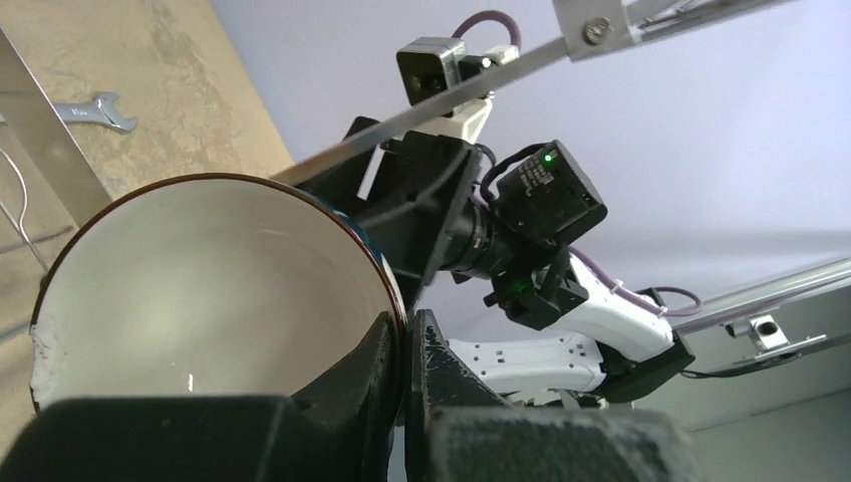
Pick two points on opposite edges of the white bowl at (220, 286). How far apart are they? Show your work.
Actual size ≈ 10.6 cm
Edge pixels: (39, 295), (391, 276)
Size in the image = sqrt((391 - 39)^2 + (295 - 276)^2) = 353 px
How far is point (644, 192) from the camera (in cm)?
69.8
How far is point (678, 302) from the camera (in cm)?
75.8
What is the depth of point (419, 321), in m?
0.129
